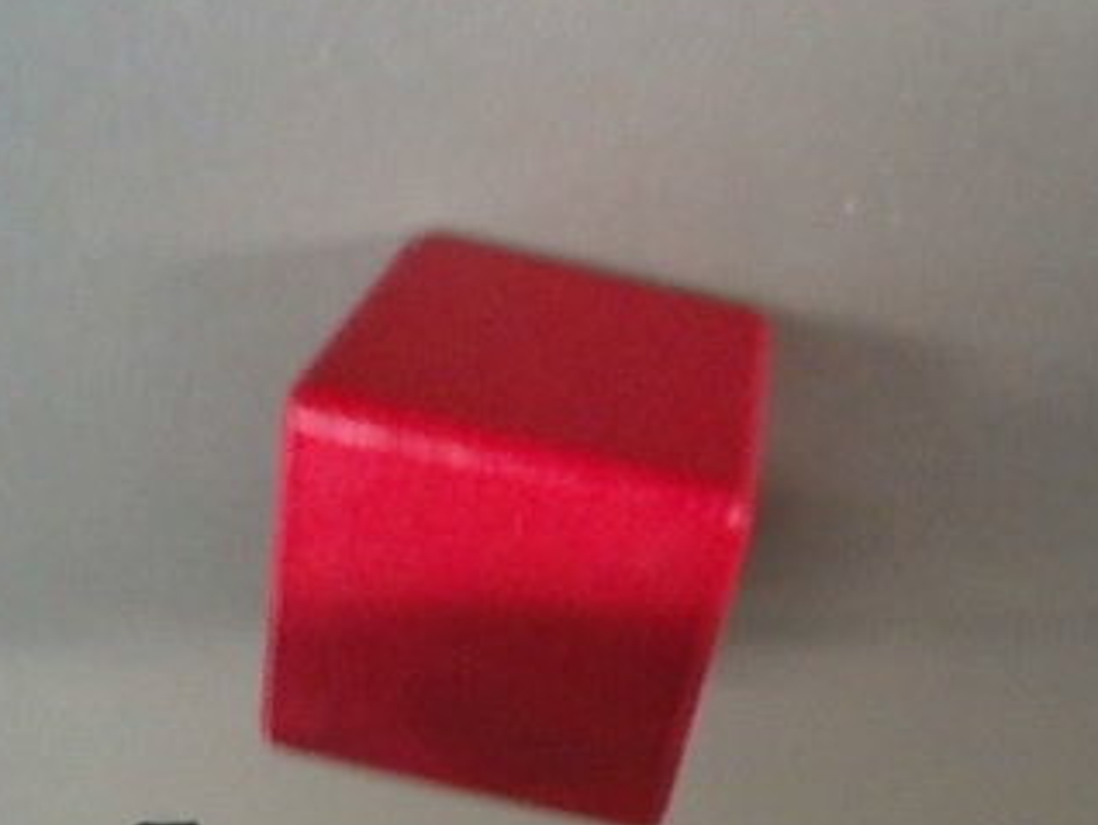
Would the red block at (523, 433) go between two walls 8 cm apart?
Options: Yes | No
Yes
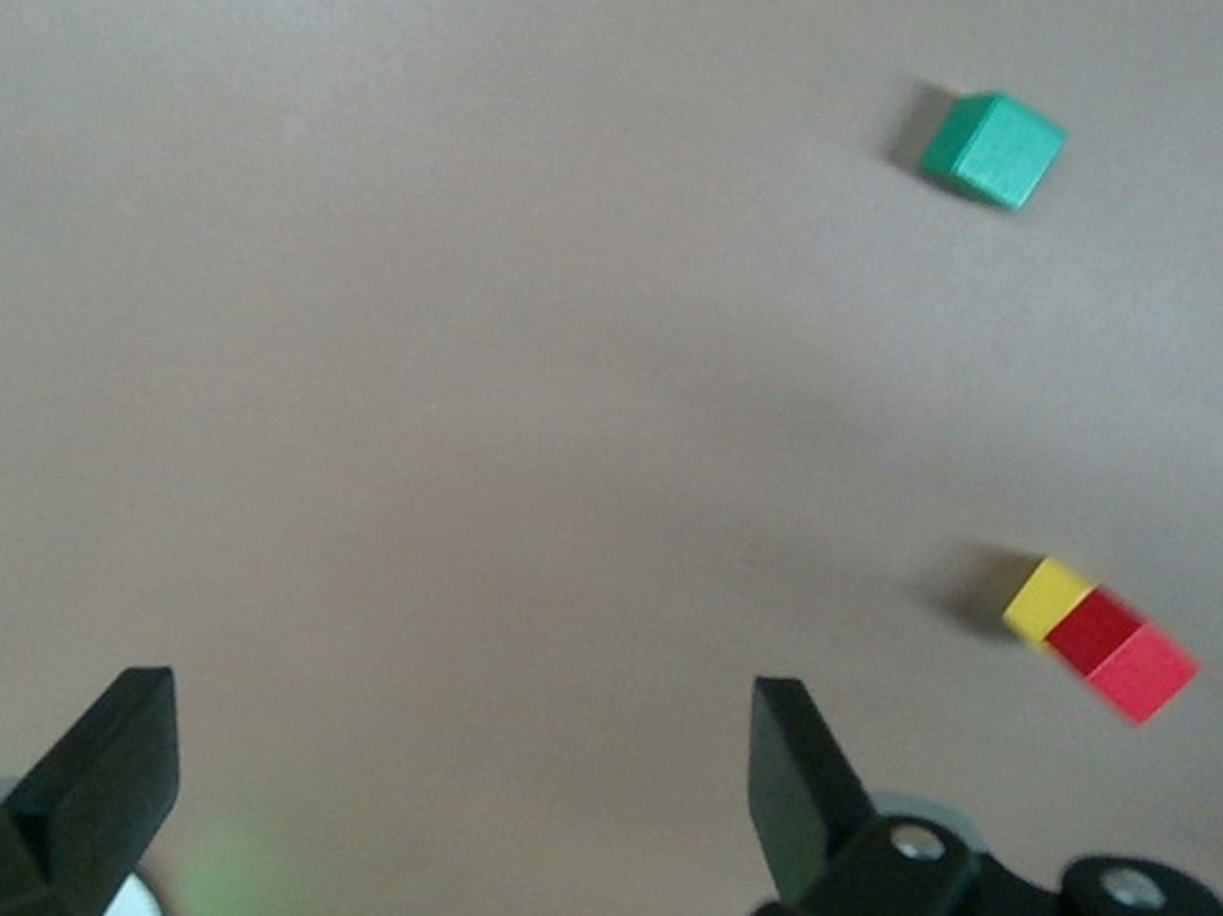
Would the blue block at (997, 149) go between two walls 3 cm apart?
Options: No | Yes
No
